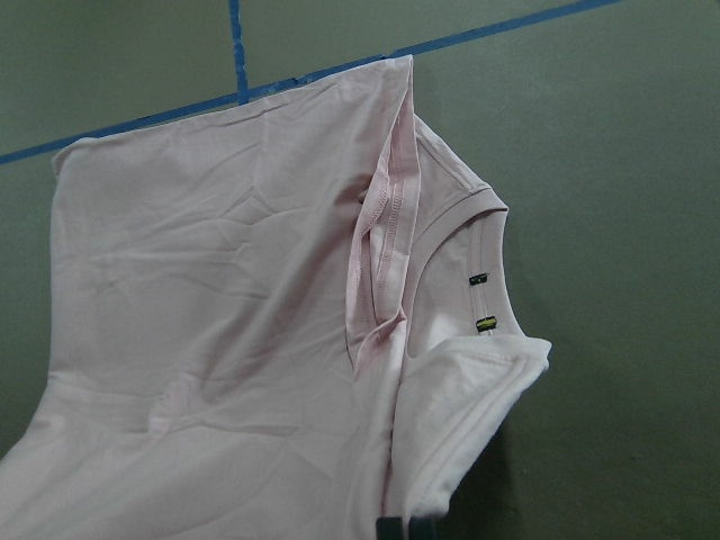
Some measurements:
- nearest to cam (the spot at (19,331)|the spot at (690,270)): spot at (690,270)
- the spot at (110,343) depth estimate (cm): 40.5
- the spot at (305,101) camera range (cm): 44.1
